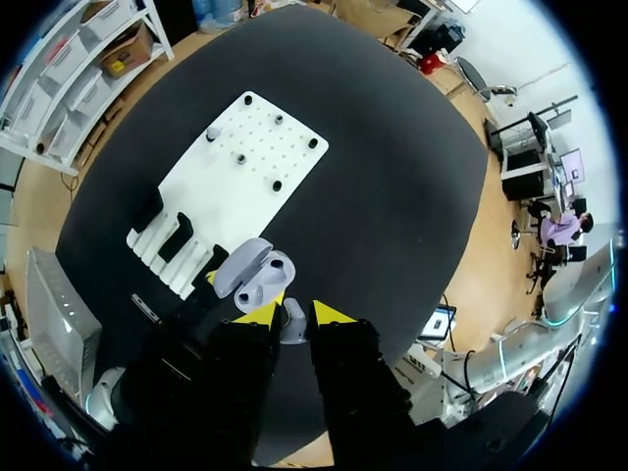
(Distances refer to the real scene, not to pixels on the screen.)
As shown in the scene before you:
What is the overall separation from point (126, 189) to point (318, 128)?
31.7cm

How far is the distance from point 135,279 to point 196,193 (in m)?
0.165

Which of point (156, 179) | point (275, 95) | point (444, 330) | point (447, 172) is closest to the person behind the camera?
point (156, 179)

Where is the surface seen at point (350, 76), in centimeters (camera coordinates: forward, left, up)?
(30.2, -9.1, 28.4)

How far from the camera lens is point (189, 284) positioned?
239 mm

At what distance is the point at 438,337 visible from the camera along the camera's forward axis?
0.740 m

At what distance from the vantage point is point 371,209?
0.291 metres

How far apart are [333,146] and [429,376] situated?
0.550m

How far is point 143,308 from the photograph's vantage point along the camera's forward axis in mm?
119

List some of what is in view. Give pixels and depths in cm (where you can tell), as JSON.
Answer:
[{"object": "white board", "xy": [236, 187], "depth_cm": 25.7}, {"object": "case", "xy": [257, 272], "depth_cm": 13.2}, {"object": "small pale earbud", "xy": [292, 322]}]

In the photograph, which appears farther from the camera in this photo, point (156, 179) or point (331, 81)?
point (331, 81)

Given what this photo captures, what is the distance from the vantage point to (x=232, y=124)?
0.258m

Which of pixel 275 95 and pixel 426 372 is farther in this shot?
pixel 426 372

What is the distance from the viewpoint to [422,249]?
304 mm

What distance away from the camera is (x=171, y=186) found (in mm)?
241

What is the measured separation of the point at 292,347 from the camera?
0.261 m

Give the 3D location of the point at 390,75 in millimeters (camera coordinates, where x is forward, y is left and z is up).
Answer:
(320, -187, 325)

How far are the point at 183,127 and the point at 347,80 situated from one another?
29.0cm
